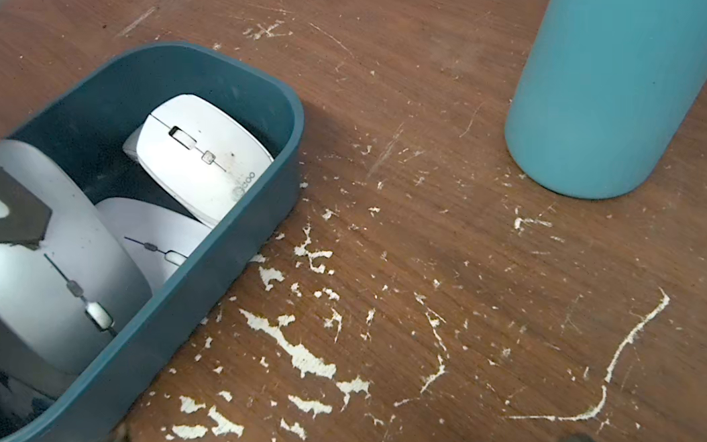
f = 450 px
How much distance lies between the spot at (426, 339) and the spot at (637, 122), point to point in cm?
It's about 16.4 cm.
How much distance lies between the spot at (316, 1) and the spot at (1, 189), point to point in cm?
It's about 36.5 cm.
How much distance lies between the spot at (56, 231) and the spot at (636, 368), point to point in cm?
It's about 30.0 cm.
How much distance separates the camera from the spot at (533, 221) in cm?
The spot at (533, 221) sits about 30.7 cm away.
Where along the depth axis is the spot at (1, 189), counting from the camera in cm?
18.0 cm or so.
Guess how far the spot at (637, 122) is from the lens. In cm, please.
Roughly 26.0 cm.
